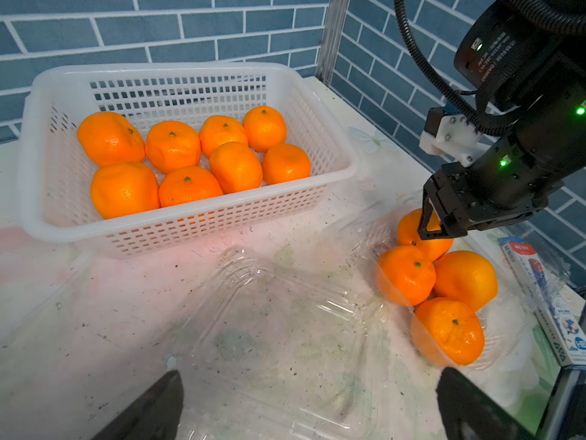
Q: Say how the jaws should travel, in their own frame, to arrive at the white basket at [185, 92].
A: Left 7.8 inches, then up 2.9 inches, then forward 15.5 inches
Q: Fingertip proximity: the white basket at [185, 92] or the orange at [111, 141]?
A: The orange
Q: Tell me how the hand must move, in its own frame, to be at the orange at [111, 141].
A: Left 9.9 inches, then up 1.1 inches, then forward 10.8 inches
